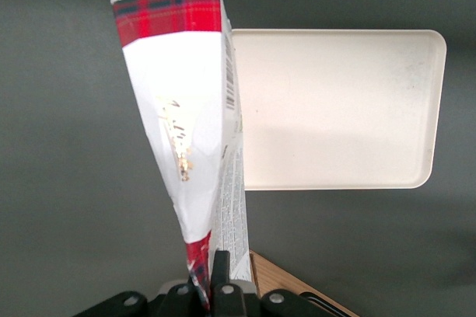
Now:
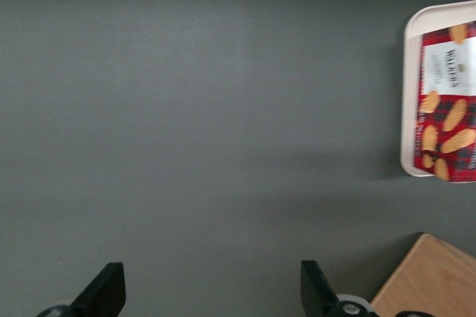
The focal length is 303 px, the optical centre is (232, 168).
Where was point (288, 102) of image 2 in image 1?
[107, 106]
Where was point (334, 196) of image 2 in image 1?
[156, 205]
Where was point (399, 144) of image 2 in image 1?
hidden
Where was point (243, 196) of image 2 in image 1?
[64, 198]
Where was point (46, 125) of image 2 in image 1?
out of view
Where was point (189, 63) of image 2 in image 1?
[7, 56]
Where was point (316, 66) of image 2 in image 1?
hidden
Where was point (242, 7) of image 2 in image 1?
[61, 8]
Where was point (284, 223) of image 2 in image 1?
[107, 228]
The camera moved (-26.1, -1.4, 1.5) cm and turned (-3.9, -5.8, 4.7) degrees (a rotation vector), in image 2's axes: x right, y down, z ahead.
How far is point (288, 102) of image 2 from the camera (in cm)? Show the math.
In image 1: (107, 106)
Lens distortion: small
Corrected for the turn = (107, 106) rotated by (3.9, 5.8, -4.7) degrees = (135, 96)
Shift in x = 135 - 288 = -153 px
Pixels from centre = 135 - 232 = -97 px
Depth = (focal length * move right - pixels from centre * move ahead) / shift = (303 * (-26.1) - (-97) * 1.5) / (-153) = (-7908.3 - (-145.5)) / (-153) = -7762.8 / (-153) = 50.7 cm
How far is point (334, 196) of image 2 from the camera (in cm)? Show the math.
In image 1: (156, 205)
Lens distortion: small
Corrected for the turn = (156, 205) rotated by (3.9, 5.8, -4.7) degrees = (191, 188)
Shift in x = 191 - 334 = -143 px
Pixels from centre = 191 - 232 = -41 px
Depth = (focal length * move right - pixels from centre * move ahead) / shift = (303 * (-26.1) - (-41) * 1.5) / (-143) = (-7908.3 - (-61.5)) / (-143) = -7846.8 / (-143) = 54.9 cm
